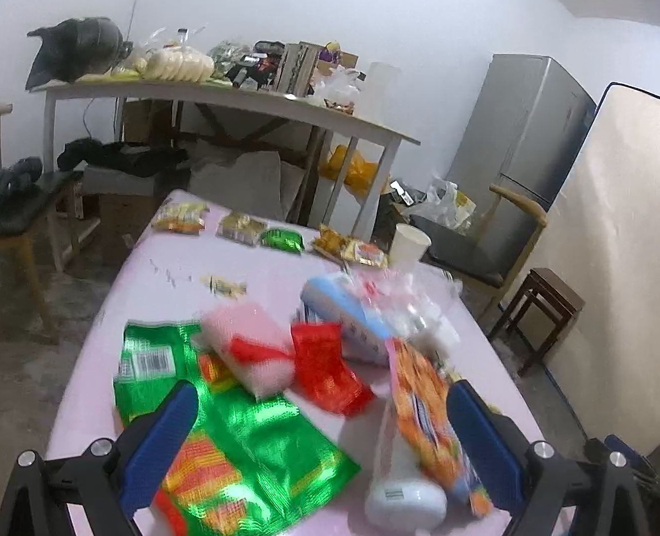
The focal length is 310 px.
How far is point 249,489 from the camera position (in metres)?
0.17

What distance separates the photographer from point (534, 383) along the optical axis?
3.936 ft

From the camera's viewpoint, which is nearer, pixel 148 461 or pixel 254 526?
pixel 148 461

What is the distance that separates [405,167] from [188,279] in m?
1.98

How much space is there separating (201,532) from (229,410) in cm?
12.2

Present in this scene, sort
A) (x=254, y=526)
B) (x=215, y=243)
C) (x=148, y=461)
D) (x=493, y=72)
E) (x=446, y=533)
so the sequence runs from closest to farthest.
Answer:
(x=148, y=461) < (x=254, y=526) < (x=446, y=533) < (x=215, y=243) < (x=493, y=72)

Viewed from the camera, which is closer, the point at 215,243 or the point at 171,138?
the point at 215,243

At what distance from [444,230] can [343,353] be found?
102.2 centimetres

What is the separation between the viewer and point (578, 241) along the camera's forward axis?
50.69 inches

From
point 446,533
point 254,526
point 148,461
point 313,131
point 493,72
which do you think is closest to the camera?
point 148,461

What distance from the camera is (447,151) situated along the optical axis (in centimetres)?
202.3

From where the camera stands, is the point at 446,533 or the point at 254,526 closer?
the point at 254,526

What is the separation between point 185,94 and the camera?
0.65m

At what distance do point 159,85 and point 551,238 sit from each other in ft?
6.45

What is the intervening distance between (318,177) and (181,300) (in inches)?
55.68

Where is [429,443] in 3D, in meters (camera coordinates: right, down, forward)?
(0.067, 0.114, 0.171)

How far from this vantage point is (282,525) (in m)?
0.16

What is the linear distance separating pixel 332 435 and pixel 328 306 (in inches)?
5.62

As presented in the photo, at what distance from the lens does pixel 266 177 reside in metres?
1.32

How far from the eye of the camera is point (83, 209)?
45.33 inches

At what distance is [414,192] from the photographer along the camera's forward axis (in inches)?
73.58

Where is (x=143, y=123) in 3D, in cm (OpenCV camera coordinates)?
(-92.6, -76.6, 122.7)

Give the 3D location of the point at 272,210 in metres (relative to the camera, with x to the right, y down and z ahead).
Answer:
(-0.257, -0.261, 1.354)
